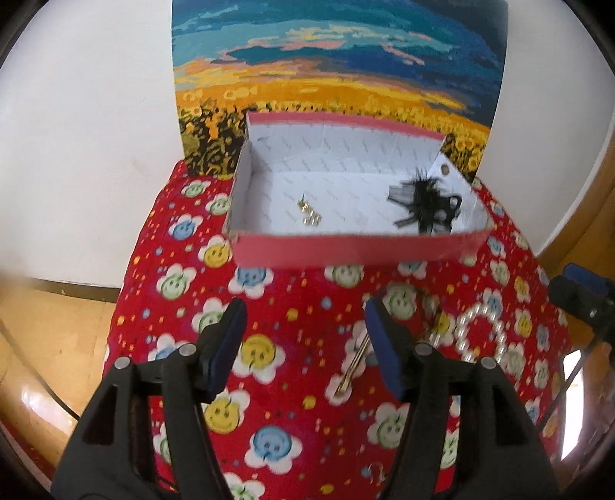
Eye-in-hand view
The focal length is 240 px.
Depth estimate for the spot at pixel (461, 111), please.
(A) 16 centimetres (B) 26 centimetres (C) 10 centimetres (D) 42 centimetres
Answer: B
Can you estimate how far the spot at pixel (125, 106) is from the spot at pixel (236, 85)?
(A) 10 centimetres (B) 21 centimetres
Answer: B
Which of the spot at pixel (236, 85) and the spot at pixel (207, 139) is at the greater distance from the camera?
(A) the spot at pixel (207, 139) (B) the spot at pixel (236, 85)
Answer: A
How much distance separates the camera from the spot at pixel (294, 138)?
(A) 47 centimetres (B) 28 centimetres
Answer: B
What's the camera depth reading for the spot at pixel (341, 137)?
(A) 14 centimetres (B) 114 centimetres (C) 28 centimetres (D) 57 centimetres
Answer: C
